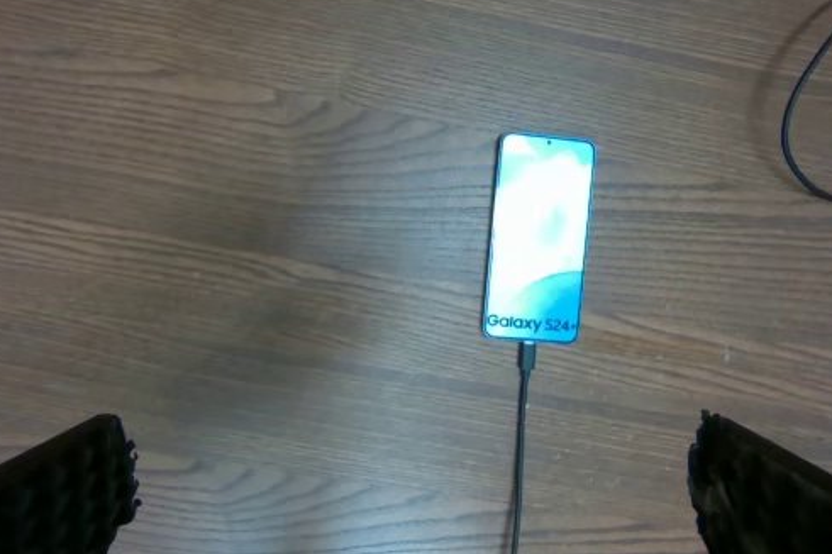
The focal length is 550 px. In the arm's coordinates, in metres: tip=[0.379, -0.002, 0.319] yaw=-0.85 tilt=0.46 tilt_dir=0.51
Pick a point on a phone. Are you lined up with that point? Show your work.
Phone: pixel (543, 190)
Where the gripper would land: (350, 296)
Offset right in the image: about 0.146 m
Offset up in the image: about 0.082 m
Image right, in the arm's axes = (cos(yaw), sin(yaw)) = (cos(-0.85), sin(-0.85)) = (0.660, -0.751)
Image up, in the arm's axes = (-sin(yaw), cos(yaw)) = (0.751, 0.660)
Move = offset right * image right + offset up * image up = 0.146 * (0.660, -0.751) + 0.082 * (0.751, 0.660) = (0.158, -0.056) m
New position = tip + move = (0.379, -0.002) + (0.158, -0.056) = (0.537, -0.058) m
Length of the move = sqrt(0.158^2 + (-0.056)^2) = 0.168 m
Lined up (within 0.02 m)? 0.168 >= 0.02, so no
